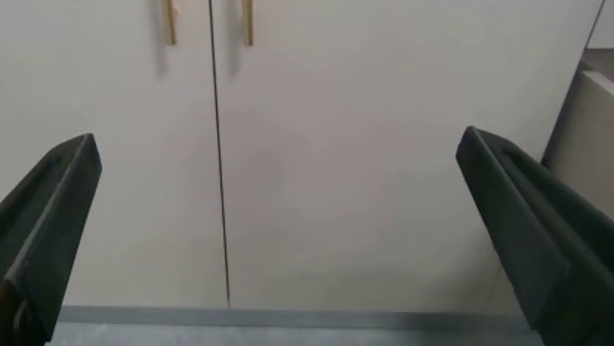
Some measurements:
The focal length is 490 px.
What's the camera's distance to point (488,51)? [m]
It's roughly 0.522 meters from the lens.
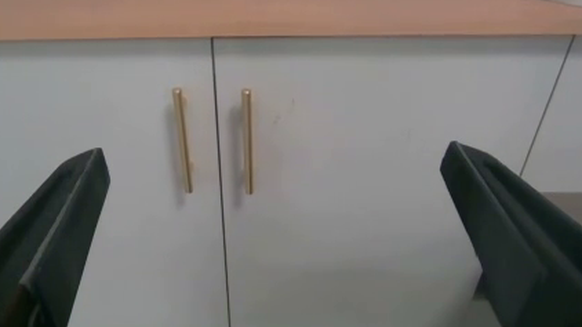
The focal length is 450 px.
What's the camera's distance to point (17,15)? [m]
It's roughly 0.480 meters from the lens.
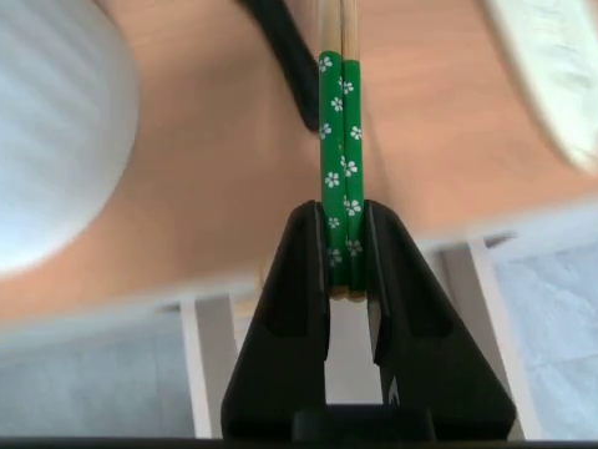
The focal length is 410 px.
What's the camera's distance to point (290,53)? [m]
It's roughly 0.209 meters from the lens.
